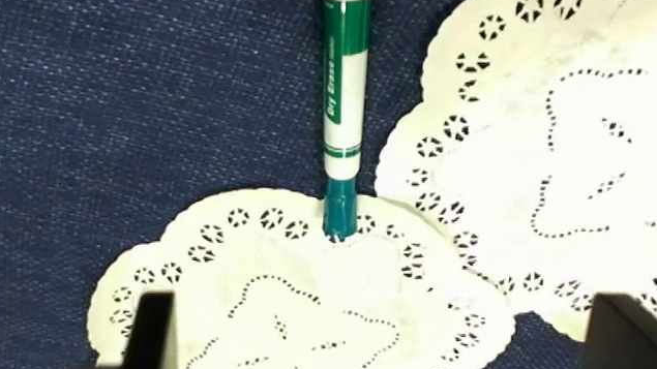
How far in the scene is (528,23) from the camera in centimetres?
34.3

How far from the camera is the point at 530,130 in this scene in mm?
375

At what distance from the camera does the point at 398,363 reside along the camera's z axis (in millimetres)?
461

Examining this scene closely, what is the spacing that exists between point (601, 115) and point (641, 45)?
0.035 meters

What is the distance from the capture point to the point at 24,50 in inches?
12.50

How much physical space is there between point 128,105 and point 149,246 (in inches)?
3.27

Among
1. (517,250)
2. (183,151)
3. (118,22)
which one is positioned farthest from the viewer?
(517,250)

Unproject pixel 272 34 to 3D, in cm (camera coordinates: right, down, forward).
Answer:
(-2.5, -6.4, 33.1)

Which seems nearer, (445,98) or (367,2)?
(367,2)

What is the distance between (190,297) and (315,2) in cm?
17.7

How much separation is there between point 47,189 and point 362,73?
0.161 m

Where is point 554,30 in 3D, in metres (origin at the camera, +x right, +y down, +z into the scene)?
(0.095, -0.066, 0.347)

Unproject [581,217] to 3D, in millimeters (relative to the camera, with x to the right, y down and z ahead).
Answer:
(129, 18, 411)

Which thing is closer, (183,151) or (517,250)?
(183,151)

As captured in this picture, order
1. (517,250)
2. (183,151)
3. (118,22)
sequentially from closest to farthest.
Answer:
(118,22)
(183,151)
(517,250)

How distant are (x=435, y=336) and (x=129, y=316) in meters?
0.177

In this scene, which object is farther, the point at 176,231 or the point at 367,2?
the point at 176,231

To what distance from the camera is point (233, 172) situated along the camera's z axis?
36.9 cm

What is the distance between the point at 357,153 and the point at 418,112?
34 millimetres

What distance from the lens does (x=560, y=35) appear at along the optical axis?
1.144 ft

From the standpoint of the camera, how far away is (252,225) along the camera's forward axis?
388 millimetres

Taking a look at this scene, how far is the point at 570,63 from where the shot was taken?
0.358 m

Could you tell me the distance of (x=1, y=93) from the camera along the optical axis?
32.7 centimetres
